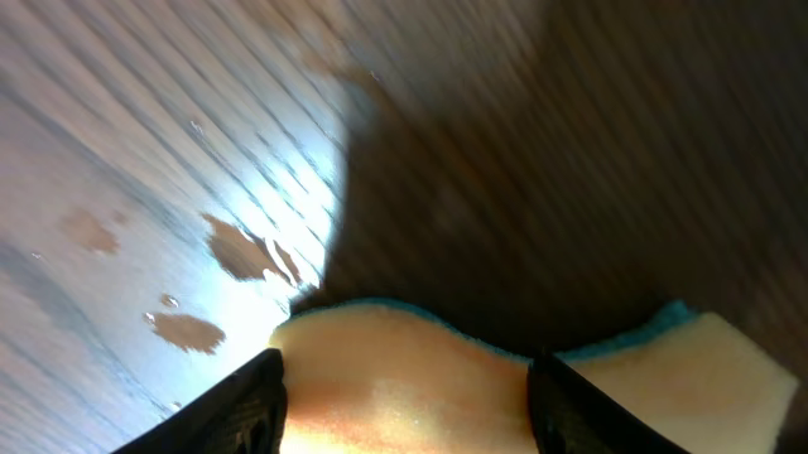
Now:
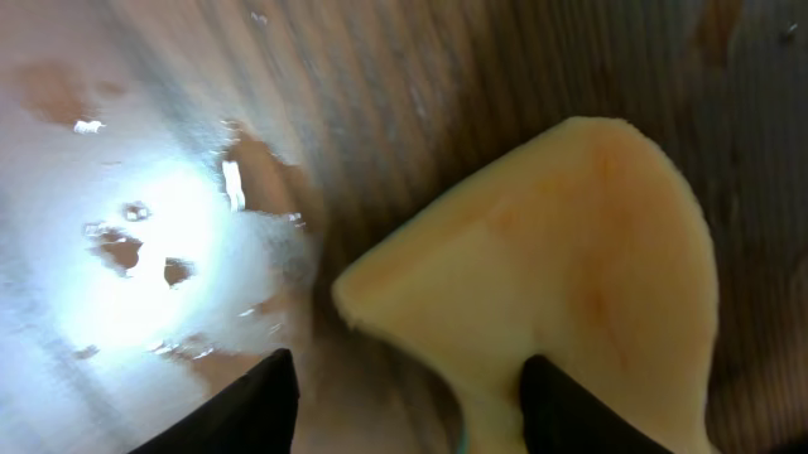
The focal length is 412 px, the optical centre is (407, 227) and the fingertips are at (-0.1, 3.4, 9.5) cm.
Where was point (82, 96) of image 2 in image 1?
[106, 226]
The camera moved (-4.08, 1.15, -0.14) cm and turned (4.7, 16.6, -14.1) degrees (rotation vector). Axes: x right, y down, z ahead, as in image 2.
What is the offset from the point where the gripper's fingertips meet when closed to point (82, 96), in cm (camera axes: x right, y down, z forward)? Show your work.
Match in image 1: (106, 226)
Lens distortion: small
With the camera's turn undone = (106, 226) rotated by (-4.7, -16.6, 14.1) degrees = (-122, 150)
Parallax in x = -122 - 82 = -204 px
Pixels from centre = -122 - 407 = -529 px
Depth = (focal length · move right - pixels from centre · move ahead) / parallax = (412 · (-4.08) - (-529) · (-0.14)) / (-204) = (-1680.96 - 74.06) / (-204) = -1755.02 / (-204) = 8.6 cm
Right of the camera ≈ -6.9 cm
Down from the camera ≈ -2.8 cm
From the fingertips = (right, down, depth) - fingertips = (-6.9, -2.8, 8.6) - (-0.1, 3.4, 9.5) = (-6.8, -6.2, -0.9) cm
Would closing now pinch that exact spot? no
